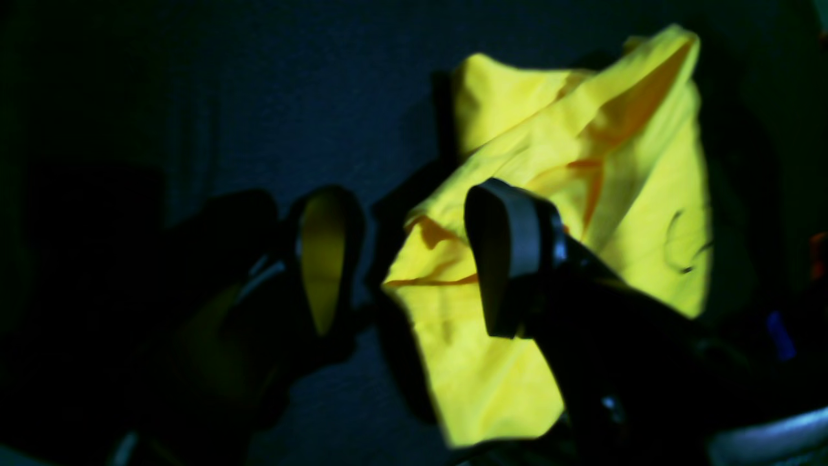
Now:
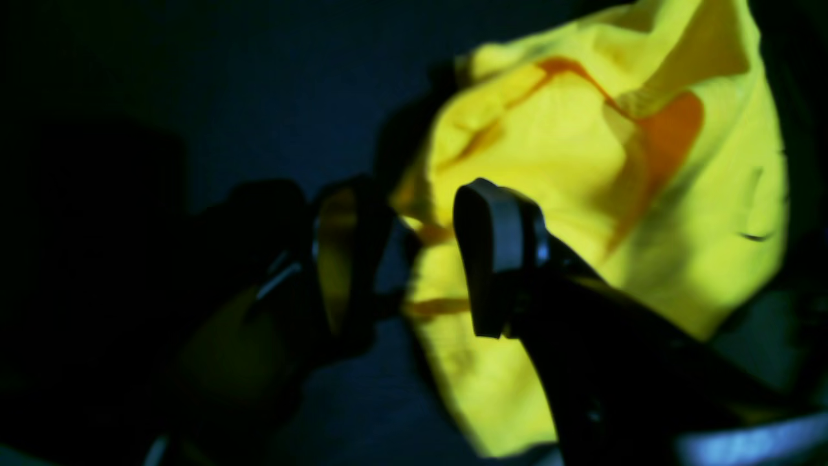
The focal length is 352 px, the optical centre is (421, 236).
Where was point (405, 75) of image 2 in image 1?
[409, 64]
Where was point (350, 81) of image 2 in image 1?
[364, 54]
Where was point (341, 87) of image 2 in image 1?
[355, 55]
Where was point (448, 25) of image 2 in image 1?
[451, 41]
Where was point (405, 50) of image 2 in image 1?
[413, 47]
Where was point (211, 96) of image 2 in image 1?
[251, 27]
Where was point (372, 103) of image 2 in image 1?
[377, 75]
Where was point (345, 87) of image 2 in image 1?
[359, 57]
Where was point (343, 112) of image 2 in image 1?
[352, 73]
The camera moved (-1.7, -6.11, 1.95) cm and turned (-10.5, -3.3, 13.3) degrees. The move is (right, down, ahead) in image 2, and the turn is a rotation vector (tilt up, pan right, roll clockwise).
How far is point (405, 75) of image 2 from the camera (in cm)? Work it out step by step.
Same point in image 1: (409, 64)
Lens distortion: small
Without the rotation = (409, 64) rotated by (10.5, 3.3, -13.3) degrees = (377, -17)
Parallax in y = -17 - 75 = -92 px
Pixels from centre = -17 - 236 = -253 px
Depth = (focal length · move down - pixels from centre · move ahead) / parallax = (352 · (-6.11) - (-253) · 1.95) / (-92) = (-2150.72 - (-493.35)) / (-92) = -1657.37 / (-92) = 18.0 cm
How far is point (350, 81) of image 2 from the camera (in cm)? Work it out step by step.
Same point in image 1: (364, 54)
Lens distortion: small
Without the rotation = (364, 54) rotated by (10.5, 3.3, -13.3) degrees = (327, -15)
Parallax in y = -15 - 81 = -96 px
Pixels from centre = -15 - 236 = -251 px
Depth = (focal length · move down - pixels from centre · move ahead) / parallax = (352 · (-6.11) - (-251) · 1.95) / (-96) = (-2150.72 - (-489.45)) / (-96) = -1661.27 / (-96) = 17.3 cm
